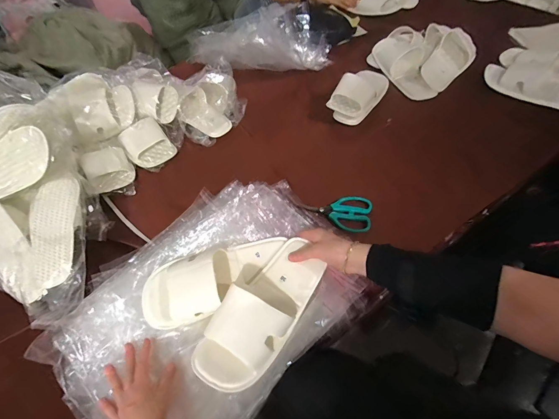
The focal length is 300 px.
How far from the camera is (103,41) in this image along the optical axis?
1.516 metres

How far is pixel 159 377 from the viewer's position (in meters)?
0.444

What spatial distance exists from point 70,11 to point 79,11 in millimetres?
52

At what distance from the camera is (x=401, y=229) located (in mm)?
934

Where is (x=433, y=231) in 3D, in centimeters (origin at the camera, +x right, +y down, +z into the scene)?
(48.4, 7.1, 92.6)

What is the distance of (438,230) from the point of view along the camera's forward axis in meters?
0.924

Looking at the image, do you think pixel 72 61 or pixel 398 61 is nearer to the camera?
pixel 398 61

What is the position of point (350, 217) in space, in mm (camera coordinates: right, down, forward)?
(148, 17, 616)

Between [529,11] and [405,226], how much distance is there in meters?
0.929

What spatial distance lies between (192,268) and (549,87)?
3.298ft

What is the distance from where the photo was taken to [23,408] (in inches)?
22.09

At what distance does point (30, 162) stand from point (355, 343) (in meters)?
0.704

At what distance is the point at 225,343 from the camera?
0.441m

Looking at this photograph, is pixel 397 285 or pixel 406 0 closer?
pixel 397 285

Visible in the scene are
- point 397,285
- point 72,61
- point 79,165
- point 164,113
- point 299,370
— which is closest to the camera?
point 397,285

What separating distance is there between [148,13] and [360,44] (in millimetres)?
1524

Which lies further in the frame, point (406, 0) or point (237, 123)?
point (406, 0)

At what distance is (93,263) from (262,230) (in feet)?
1.118

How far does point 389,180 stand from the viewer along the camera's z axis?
0.897 metres

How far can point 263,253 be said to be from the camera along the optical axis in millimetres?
556

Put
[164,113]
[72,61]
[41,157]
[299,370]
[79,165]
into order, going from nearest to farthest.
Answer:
[299,370]
[41,157]
[79,165]
[164,113]
[72,61]

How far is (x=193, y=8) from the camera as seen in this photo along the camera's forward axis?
69.57 inches

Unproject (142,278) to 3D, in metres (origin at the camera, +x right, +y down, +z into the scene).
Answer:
(-0.245, 0.124, 0.532)
